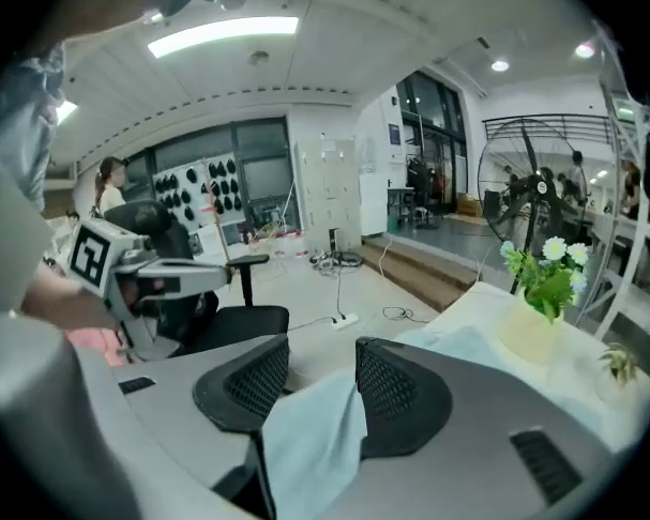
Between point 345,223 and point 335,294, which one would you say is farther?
point 345,223

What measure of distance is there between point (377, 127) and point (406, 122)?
136.4cm

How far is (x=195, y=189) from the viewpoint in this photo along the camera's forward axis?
7.213 ft

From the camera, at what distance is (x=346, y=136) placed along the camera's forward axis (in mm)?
2458

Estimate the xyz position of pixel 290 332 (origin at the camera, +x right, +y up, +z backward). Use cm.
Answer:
(-28.0, -59.5, -124.9)

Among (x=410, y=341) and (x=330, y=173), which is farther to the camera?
(x=330, y=173)

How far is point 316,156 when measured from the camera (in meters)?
2.057

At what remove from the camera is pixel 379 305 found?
1.436 m

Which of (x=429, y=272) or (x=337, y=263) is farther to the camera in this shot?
(x=337, y=263)

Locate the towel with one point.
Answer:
(311, 442)

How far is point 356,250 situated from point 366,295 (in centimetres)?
107.6

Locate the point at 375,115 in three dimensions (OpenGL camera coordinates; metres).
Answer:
(0.998, 2.847, -2.462)

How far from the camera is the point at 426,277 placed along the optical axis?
1581mm

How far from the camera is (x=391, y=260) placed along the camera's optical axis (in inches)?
81.25

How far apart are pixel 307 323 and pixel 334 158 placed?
2.210 meters

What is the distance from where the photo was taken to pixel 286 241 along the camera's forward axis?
2394 millimetres

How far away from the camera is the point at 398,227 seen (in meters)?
2.953

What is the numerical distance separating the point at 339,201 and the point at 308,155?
81.0 cm
